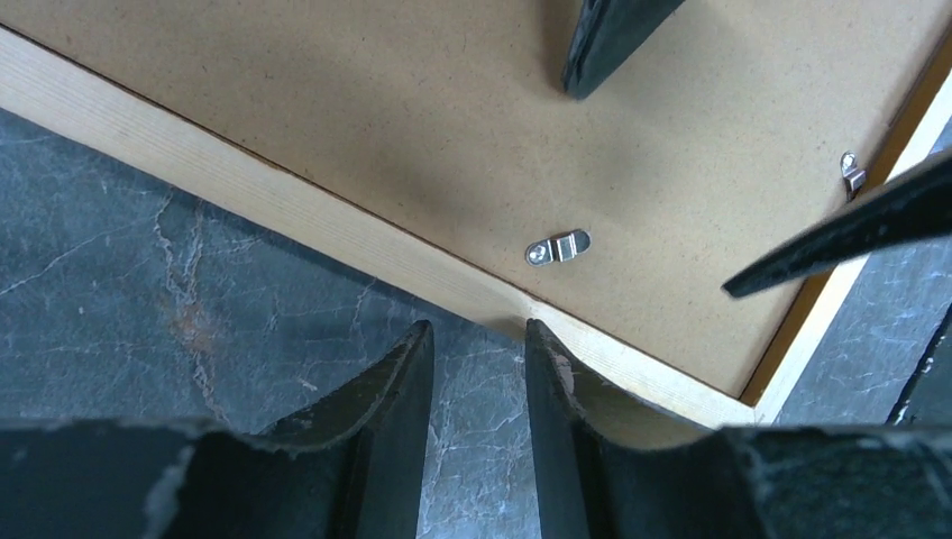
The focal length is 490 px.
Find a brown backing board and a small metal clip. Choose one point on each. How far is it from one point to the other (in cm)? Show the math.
Brown backing board: pixel (391, 96), depth ≈ 13.1 cm
Small metal clip: pixel (566, 246), depth ≈ 15.8 cm
Offset across the image ≈ 6.5 cm
Depth offset = 15.8 - 13.1 = 2.7 cm
Total distance = √(offset across the image² + depth offset²) = √(6.5² + 2.7²) = 7.0 cm
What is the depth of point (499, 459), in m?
0.184
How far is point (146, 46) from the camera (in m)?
0.110
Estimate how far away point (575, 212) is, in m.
0.158
